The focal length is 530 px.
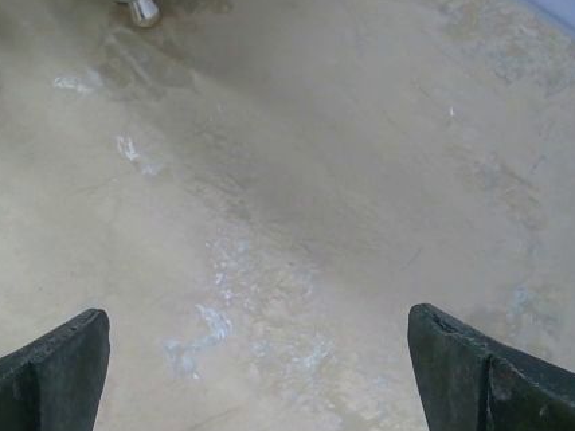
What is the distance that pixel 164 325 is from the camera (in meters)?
0.395

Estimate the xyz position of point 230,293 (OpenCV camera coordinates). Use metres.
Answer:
(-0.045, 0.061, 0.410)

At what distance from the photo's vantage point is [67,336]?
116 millimetres

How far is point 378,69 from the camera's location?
491 millimetres

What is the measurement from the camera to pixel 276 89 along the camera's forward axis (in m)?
0.470

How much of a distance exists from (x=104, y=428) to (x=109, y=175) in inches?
7.77

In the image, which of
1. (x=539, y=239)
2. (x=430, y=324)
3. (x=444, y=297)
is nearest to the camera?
(x=430, y=324)

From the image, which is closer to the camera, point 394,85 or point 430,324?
point 430,324

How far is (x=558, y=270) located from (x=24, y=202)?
0.446 m

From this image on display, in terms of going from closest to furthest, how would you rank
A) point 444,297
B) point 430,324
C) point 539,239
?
point 430,324, point 444,297, point 539,239

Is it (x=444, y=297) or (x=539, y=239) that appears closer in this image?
(x=444, y=297)

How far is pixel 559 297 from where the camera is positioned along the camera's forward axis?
17.77 inches

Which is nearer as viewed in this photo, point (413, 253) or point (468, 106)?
point (413, 253)

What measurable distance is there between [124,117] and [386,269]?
25.1 centimetres

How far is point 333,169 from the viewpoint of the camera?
45.5cm

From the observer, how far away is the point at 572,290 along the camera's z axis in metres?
0.455

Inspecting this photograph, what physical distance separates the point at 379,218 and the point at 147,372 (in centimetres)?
22.5

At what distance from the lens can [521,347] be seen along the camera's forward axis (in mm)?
433

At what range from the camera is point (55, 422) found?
0.347ft

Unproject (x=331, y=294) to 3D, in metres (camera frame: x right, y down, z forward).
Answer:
(0.035, 0.064, 0.422)

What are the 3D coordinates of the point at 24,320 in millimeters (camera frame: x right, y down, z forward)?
(-198, 79, 381)

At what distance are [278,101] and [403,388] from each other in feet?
0.855
